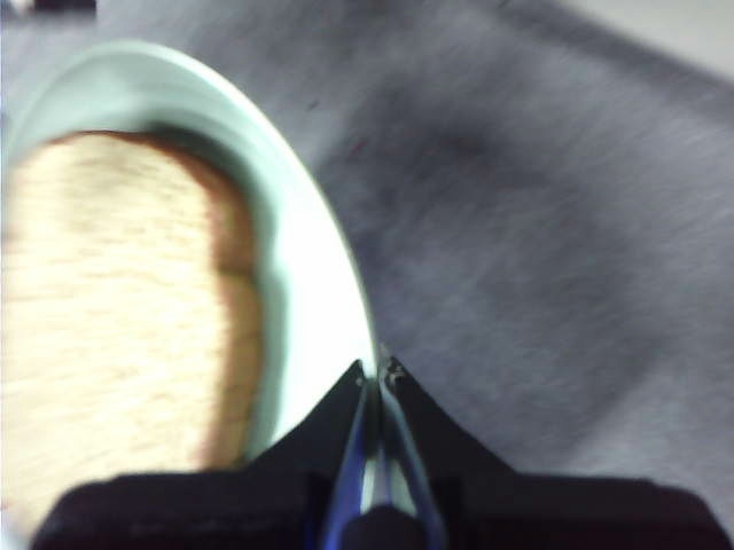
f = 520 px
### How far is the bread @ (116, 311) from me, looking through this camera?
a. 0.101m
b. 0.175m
b

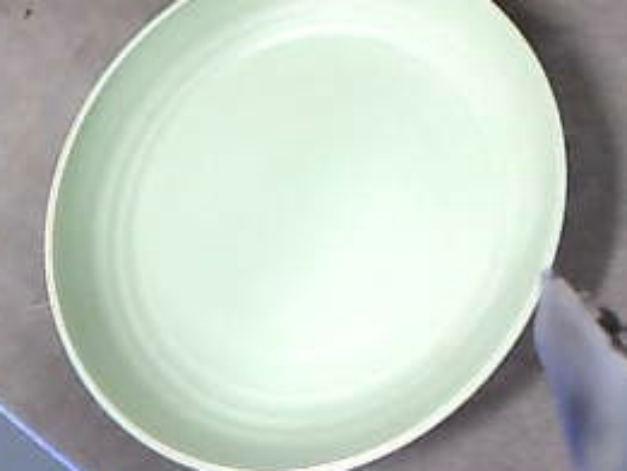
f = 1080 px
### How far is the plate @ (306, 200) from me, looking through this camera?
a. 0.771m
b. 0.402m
b

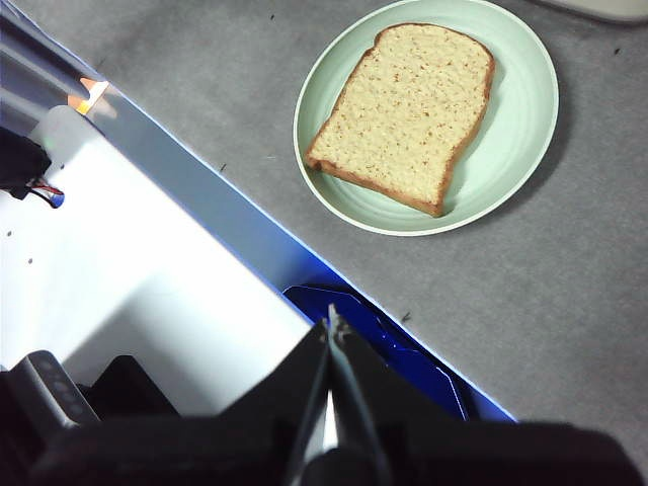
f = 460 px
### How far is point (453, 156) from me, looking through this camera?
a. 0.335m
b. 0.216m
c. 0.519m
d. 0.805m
a

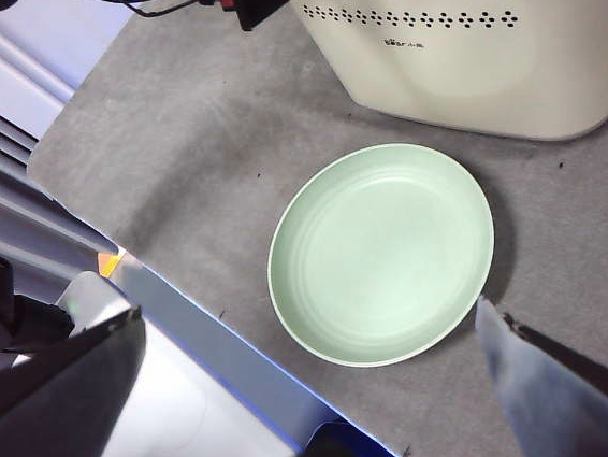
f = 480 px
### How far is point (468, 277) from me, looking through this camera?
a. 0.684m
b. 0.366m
b

